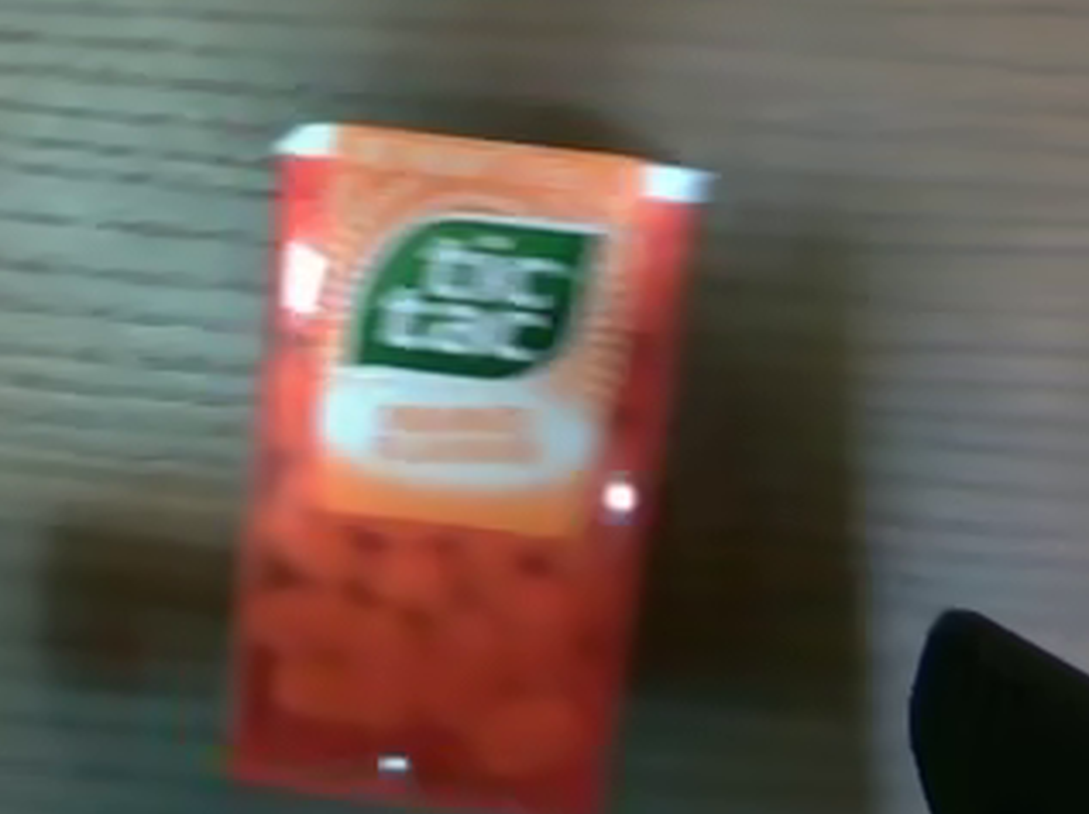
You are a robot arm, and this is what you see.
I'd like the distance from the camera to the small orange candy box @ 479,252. 9.7 cm
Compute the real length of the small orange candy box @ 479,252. 6.1 cm
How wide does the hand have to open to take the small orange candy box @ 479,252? 3.5 cm
